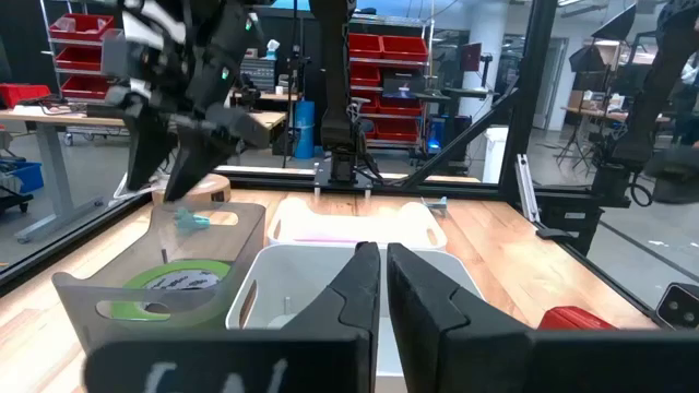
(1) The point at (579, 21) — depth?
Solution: Approximately 4.12 metres.
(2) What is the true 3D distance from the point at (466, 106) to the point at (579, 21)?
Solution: That's roughly 1.96 metres.
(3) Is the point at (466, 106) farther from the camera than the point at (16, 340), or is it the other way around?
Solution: It's the point at (466, 106).
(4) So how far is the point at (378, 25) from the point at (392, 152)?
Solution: Around 1.60 metres, point to point.
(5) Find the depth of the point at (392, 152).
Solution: Around 4.62 metres.
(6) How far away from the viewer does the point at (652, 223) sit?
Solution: I'd estimate 3.01 metres.
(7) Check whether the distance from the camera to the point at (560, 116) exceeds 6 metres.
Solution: no
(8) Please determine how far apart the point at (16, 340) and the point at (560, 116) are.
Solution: About 5.06 metres apart.
